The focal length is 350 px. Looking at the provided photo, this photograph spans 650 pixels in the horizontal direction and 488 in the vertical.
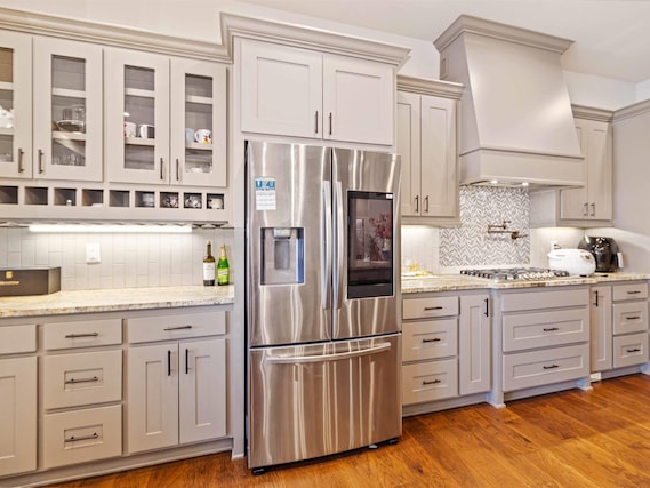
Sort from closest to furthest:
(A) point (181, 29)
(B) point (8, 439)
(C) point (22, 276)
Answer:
(B) point (8, 439)
(C) point (22, 276)
(A) point (181, 29)

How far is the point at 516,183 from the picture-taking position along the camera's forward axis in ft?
9.42

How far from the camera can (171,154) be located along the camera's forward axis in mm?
2172

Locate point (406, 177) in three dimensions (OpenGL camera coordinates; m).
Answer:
(0.63, 0.51, -2.71)

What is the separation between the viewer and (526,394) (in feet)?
8.80

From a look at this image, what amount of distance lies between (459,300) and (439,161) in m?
1.10

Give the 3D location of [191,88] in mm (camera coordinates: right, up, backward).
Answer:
(-816, 954, -2217)

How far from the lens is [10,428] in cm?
176

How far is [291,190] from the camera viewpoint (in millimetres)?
1893

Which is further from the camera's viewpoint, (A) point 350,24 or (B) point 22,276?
(A) point 350,24

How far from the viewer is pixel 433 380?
7.94 ft

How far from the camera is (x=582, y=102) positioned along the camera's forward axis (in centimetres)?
358

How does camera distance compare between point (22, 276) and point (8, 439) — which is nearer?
point (8, 439)

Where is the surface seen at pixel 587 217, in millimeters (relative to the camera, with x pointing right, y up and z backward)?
(2532, 253, -3301)

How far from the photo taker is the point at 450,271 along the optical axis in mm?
3149

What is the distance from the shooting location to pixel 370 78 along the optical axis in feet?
7.10

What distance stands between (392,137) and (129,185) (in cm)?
159

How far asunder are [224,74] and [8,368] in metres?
1.93

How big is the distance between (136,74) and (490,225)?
9.88ft

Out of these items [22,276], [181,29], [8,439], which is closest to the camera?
[8,439]

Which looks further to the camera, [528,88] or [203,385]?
[528,88]

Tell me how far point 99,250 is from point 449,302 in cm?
236

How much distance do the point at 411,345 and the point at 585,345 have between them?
1561 millimetres
